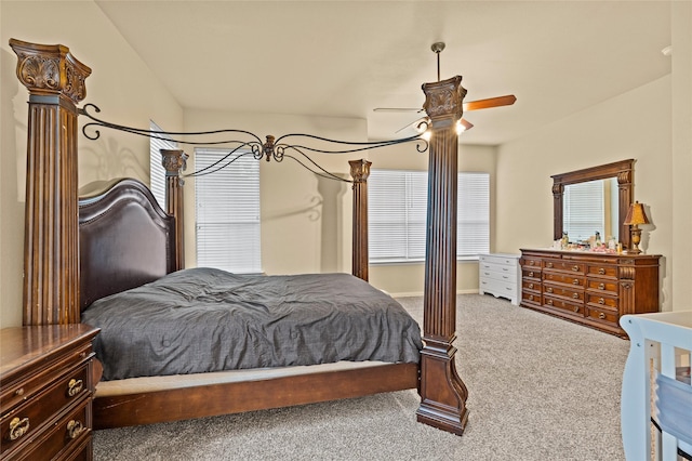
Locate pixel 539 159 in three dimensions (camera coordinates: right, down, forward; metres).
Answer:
(3.15, -1.16, 5.22)

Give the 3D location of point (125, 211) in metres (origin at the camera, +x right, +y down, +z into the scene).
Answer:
(-1.66, -0.14, 2.42)

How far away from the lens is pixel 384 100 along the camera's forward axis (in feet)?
13.1

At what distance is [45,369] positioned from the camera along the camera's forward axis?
109 cm

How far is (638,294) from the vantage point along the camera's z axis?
350 centimetres

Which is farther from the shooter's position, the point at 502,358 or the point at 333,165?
the point at 333,165

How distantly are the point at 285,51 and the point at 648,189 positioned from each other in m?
4.26

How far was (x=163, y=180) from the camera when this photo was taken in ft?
12.0

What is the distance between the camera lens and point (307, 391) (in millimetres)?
1903

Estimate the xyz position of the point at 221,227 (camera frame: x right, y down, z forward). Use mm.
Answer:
(-1714, -37, 4395)

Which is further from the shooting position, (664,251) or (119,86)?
(664,251)

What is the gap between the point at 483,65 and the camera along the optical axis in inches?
123

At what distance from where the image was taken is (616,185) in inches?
159

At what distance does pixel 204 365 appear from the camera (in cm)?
174

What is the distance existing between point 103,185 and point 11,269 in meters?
1.02

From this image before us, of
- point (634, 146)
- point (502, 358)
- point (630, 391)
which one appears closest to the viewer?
point (630, 391)

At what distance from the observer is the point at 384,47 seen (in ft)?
9.28

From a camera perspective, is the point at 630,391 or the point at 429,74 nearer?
the point at 630,391

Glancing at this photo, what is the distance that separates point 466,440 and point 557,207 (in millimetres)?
4266

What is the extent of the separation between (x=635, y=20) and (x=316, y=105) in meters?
3.16

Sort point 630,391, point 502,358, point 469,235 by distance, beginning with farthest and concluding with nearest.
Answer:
point 469,235
point 502,358
point 630,391

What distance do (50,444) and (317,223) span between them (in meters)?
3.68

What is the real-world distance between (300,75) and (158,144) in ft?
5.64
